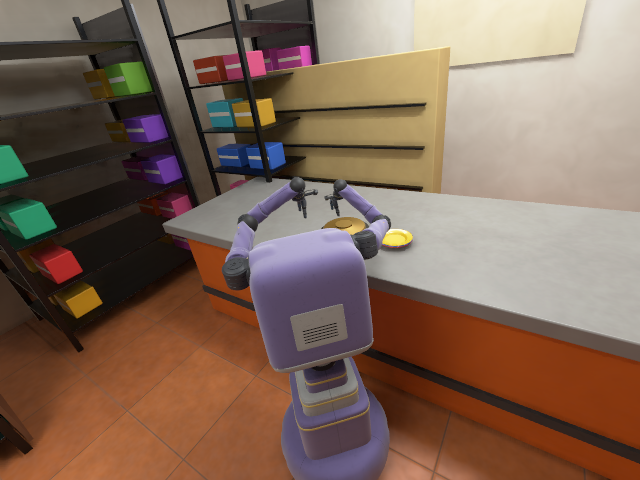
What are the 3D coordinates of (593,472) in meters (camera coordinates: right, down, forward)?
(1.280, 1.088, 1.475)

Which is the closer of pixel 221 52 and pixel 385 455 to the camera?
pixel 385 455

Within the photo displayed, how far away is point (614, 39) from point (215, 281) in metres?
4.035

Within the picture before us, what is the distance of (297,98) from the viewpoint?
3.076 metres

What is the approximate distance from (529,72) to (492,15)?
0.669 meters

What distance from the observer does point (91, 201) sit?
291.1 centimetres

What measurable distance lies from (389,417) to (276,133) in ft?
9.324

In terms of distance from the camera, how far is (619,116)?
2978mm

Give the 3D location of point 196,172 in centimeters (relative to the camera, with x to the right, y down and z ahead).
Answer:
(-170.3, -93.1, 434.5)

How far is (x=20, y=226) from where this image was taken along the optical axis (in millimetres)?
2217

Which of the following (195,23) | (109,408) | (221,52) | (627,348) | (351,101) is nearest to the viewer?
(627,348)

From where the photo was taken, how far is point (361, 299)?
1130mm

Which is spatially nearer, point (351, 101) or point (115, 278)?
point (351, 101)

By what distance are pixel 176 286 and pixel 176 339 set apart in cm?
81.0

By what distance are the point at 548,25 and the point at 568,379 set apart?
321.8cm

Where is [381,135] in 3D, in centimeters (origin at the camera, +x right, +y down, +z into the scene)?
(54.7, -92.9, 280.1)

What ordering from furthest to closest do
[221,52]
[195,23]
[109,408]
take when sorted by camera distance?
[221,52], [195,23], [109,408]

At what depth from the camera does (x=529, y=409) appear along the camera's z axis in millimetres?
1486

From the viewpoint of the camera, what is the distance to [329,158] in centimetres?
320.8

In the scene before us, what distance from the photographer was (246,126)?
295.7 cm

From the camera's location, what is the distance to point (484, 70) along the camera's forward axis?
336.0 cm

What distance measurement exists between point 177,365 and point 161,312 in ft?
2.450

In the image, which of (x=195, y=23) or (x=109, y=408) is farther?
(x=195, y=23)
